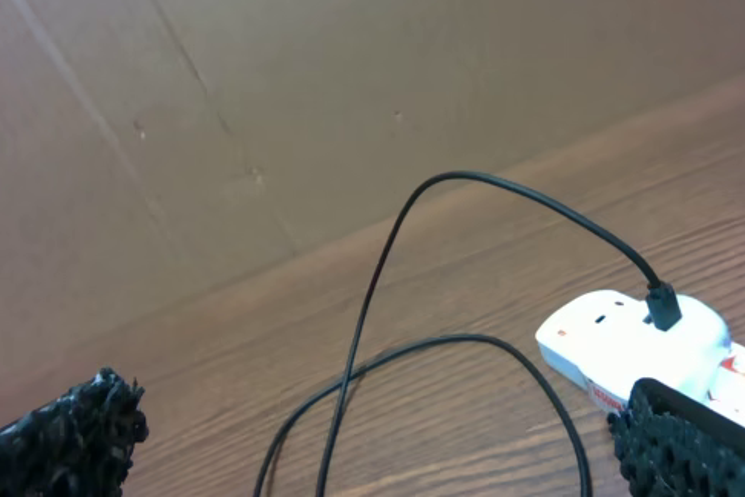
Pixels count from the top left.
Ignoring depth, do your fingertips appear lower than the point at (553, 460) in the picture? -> no
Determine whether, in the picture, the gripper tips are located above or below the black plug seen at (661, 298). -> below
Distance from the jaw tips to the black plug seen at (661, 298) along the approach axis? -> 0.128 m
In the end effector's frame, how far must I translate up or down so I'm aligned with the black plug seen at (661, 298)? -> down by 0.061 m
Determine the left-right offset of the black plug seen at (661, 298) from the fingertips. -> right by 0.130 m
